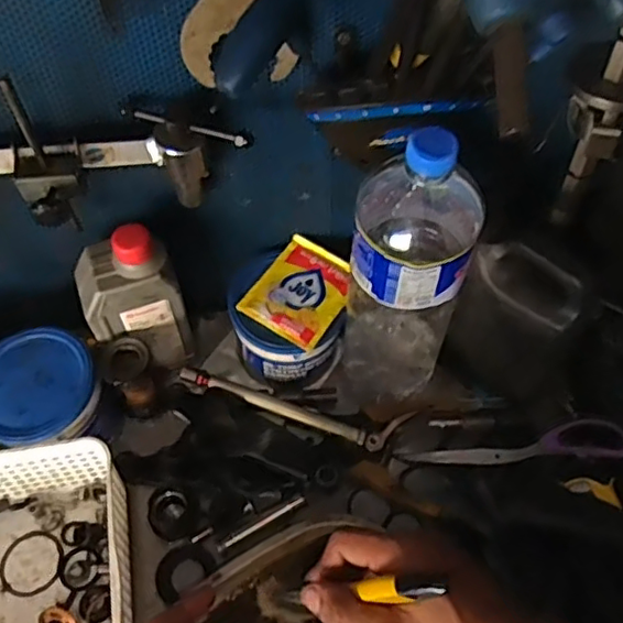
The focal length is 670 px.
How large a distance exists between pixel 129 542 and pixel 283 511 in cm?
13.2

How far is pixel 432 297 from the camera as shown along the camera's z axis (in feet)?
1.57

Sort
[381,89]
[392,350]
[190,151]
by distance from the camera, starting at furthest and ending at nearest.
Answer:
1. [392,350]
2. [190,151]
3. [381,89]

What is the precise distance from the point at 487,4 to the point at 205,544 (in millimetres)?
487

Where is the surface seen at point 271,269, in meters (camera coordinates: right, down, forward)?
(-0.037, -0.039, 0.611)

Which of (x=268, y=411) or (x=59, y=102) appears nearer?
(x=59, y=102)

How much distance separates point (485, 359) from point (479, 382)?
0.131 ft

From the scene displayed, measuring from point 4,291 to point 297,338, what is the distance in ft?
0.97

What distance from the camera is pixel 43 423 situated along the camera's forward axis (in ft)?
1.74

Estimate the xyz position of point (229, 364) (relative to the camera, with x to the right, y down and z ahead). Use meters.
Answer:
(-0.081, 0.053, 0.660)

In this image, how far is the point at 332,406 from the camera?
2.134 feet

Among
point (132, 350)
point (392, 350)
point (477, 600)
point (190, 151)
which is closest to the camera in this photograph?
point (477, 600)

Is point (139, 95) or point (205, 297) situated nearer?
point (139, 95)

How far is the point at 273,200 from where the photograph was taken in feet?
1.91

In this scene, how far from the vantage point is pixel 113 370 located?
0.56 metres

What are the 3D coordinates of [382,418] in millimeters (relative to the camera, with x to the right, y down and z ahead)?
(67, 101, 629)

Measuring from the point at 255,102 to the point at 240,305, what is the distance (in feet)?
0.60

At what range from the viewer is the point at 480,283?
546 millimetres

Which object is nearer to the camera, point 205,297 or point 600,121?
point 600,121

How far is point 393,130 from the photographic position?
475mm

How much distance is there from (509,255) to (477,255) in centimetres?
2.8

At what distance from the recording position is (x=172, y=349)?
0.64 meters

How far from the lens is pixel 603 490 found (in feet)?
1.87
